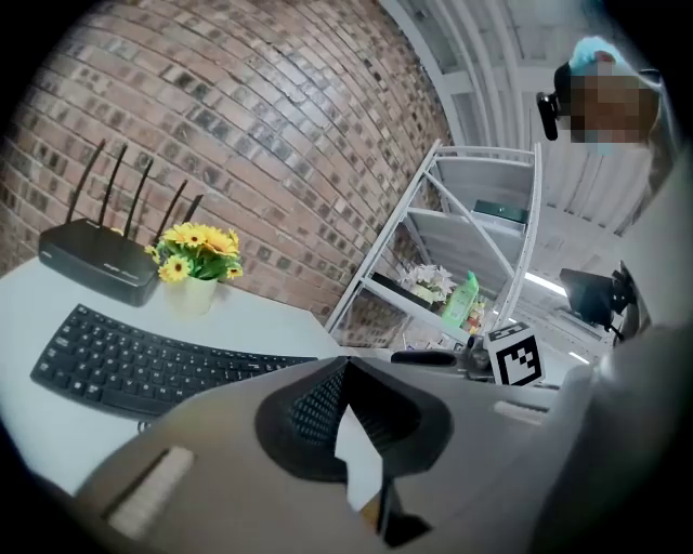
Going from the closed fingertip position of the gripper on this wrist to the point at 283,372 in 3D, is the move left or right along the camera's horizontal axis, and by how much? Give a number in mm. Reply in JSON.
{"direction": "left", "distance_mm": 42}

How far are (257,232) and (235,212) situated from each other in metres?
0.089

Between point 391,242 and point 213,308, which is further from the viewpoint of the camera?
point 391,242

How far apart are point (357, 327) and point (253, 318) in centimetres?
72.3

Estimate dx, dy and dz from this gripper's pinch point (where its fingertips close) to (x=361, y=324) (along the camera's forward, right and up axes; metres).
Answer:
(0.903, 0.095, -0.260)

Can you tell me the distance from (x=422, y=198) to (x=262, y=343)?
112.6cm

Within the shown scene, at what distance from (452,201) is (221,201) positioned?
853 mm

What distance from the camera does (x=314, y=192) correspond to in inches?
20.94

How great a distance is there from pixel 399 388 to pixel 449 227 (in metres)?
0.819

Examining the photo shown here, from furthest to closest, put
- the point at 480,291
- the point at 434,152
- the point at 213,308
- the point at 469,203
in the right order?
1. the point at 480,291
2. the point at 469,203
3. the point at 434,152
4. the point at 213,308

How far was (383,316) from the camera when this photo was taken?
1163mm

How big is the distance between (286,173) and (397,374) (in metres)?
0.571

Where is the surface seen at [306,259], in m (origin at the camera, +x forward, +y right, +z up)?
(0.616, -0.146, 0.061)

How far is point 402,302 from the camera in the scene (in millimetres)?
609

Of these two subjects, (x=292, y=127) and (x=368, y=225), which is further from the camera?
(x=368, y=225)

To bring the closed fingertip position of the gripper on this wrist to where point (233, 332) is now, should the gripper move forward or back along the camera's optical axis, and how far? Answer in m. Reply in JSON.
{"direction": "forward", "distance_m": 0.189}

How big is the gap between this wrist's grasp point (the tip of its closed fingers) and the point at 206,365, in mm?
214

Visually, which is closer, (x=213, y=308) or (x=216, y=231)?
(x=216, y=231)

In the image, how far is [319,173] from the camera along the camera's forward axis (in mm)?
516

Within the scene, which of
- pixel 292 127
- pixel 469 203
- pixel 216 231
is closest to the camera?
pixel 216 231

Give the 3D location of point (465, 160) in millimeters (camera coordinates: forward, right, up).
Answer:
(667, 659, 630)

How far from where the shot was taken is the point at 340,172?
0.558 meters

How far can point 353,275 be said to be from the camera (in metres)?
0.806

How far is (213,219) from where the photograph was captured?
0.377m

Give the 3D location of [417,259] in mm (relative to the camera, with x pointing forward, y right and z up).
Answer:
(1150, 537, 118)

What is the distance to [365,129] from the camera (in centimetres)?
53.7

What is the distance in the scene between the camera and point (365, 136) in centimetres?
55.2
